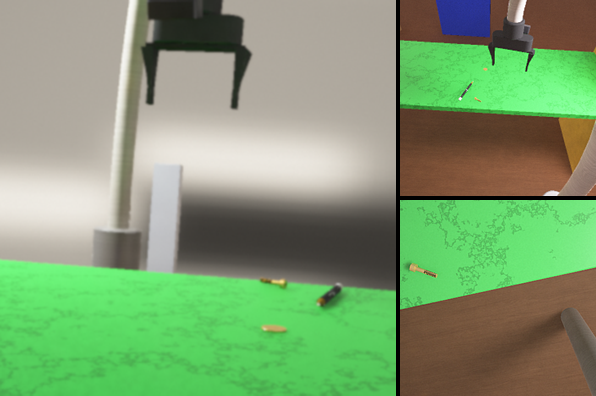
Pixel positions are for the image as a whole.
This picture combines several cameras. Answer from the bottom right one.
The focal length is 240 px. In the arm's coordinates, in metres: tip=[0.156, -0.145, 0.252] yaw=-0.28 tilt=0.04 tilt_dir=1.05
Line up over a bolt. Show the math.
Bolt: at (416, 268)
Spot straight below the gripper: (519, 279)
Error right in the picture ≈ -0.135 m
Error up in the picture ≈ 0.017 m
Picture right, in the arm's axes = (cos(yaw), sin(yaw)) = (cos(-0.28), sin(-0.28)) = (0.961, -0.276)
Picture up, in the arm's axes = (-sin(yaw), cos(yaw)) = (0.276, 0.961)
Move = error right × picture right + error up × picture up = -0.135 × (0.961, -0.276) + 0.017 × (0.276, 0.961) = (-0.125, 0.054) m
Goal = tip + move = (0.156, -0.145) + (-0.125, 0.054) = (0.031, -0.091) m
Distance to move = √((-0.125)² + 0.054²) = 0.136 m
Already lined up (within 0.02 m)? 0.136 ≥ 0.02, so no
